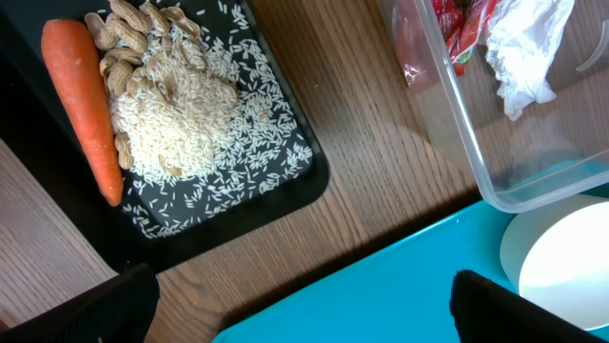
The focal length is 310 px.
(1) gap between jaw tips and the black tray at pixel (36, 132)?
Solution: It measures 24.3 cm.
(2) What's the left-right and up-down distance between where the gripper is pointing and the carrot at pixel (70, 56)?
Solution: 15.2 cm to the left and 5.2 cm up, roughly.
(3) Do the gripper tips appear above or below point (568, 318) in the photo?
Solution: In the photo, the gripper tips are above point (568, 318).
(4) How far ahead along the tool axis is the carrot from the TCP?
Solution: I'd say 14.0 cm.
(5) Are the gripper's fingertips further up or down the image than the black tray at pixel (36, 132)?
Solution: In the image, the gripper's fingertips appear further down.
